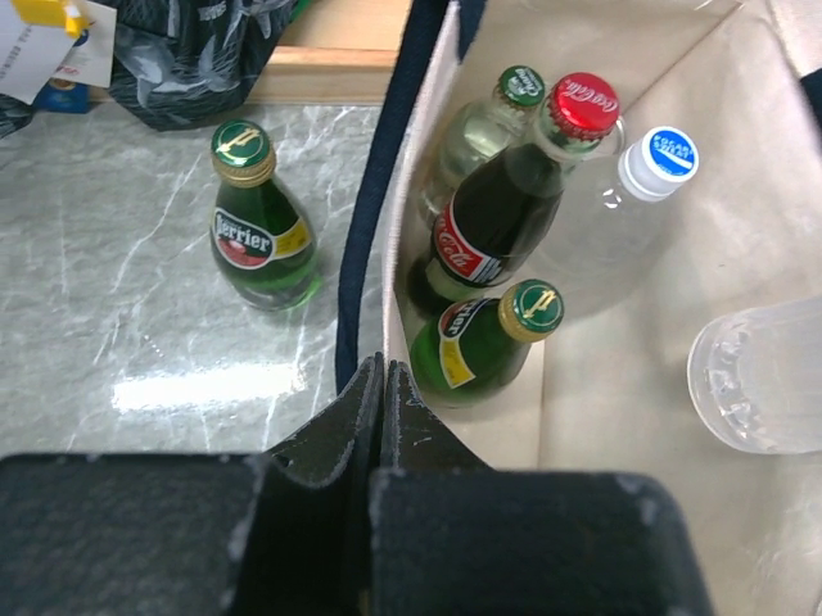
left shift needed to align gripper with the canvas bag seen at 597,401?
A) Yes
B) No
B
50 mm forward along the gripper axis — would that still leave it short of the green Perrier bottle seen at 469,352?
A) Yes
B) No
A
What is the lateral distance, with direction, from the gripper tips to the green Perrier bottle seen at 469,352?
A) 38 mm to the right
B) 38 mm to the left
A
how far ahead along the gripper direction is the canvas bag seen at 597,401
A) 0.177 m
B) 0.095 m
B
